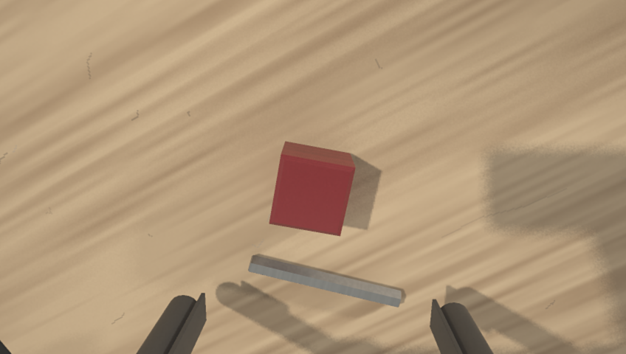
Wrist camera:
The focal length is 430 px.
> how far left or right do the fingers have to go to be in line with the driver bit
0.2 cm to the right.
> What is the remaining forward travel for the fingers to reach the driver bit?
1.3 cm.
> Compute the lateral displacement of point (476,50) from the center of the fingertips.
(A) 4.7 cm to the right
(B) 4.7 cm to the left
(A) 4.7 cm to the right
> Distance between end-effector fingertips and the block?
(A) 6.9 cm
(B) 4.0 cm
(B) 4.0 cm
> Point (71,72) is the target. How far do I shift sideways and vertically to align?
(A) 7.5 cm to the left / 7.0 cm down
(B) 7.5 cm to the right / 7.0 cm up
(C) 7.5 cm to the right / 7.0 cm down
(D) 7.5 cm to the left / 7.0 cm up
(D) 7.5 cm to the left / 7.0 cm up
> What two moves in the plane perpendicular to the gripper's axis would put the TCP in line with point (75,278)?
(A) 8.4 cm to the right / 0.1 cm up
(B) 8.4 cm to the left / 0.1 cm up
(B) 8.4 cm to the left / 0.1 cm up
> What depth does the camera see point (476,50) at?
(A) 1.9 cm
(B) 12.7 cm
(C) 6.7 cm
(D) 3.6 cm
(B) 12.7 cm
